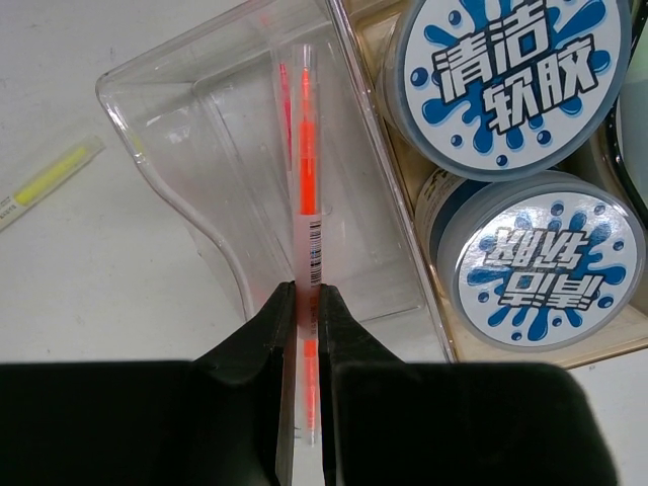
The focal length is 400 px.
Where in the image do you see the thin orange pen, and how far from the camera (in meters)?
[306, 173], 0.127 meters

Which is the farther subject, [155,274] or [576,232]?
[155,274]

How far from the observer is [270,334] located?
3.70 inches

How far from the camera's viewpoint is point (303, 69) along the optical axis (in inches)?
4.58

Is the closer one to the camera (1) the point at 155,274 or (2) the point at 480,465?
(2) the point at 480,465

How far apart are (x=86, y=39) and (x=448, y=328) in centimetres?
19.9

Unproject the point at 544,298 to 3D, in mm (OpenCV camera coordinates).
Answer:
(74, 17, 135)

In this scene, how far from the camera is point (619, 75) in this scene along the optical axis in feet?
0.351

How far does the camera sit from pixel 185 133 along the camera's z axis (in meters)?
0.189

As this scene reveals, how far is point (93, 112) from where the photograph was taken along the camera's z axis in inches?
7.36

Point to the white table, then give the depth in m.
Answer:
(91, 294), 0.225 m

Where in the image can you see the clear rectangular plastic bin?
[182, 123]

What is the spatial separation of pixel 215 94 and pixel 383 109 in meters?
0.080

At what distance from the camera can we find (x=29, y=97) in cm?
18.5

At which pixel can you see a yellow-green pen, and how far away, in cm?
[46, 183], 20.1 cm

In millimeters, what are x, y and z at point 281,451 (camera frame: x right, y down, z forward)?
(-9, 41, 79)

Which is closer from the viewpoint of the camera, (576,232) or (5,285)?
(576,232)

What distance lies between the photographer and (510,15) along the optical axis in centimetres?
10.4

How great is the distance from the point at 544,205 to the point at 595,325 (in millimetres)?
51

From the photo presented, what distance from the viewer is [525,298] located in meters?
0.135

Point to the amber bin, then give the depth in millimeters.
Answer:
(476, 353), 158 millimeters

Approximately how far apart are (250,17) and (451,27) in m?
0.101
